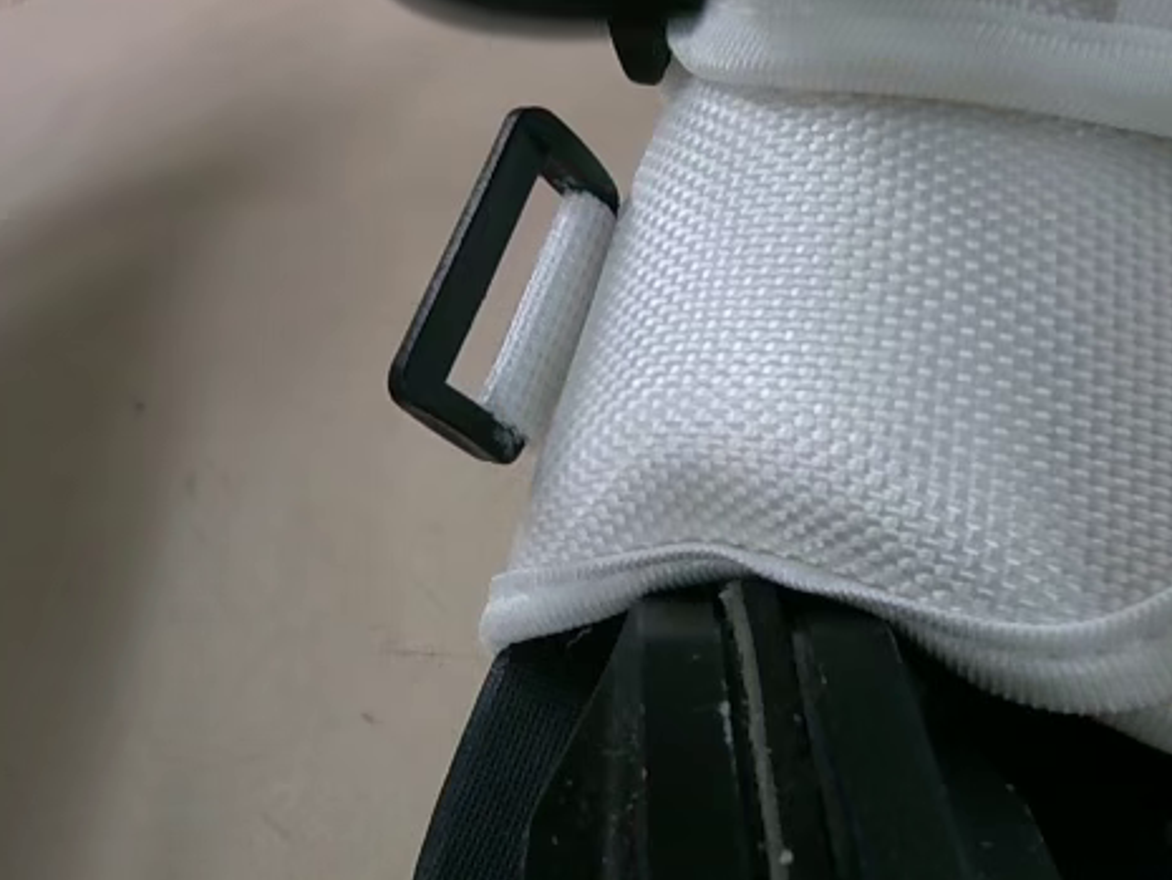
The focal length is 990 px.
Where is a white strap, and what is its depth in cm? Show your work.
Position in the image: (538, 351)
Endpoints: (508, 424), (598, 199)
Size in the image = sqrt((598 - 508)^2 + (424 - 199)^2) = 242 px
Physical size ≈ 2.6 cm
Distance = focal length * physical size / size in the image = 990 * 2.6 / 242 = 10.6 cm
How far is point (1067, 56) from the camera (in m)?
0.075
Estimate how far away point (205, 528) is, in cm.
16.7
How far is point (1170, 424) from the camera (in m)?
0.071
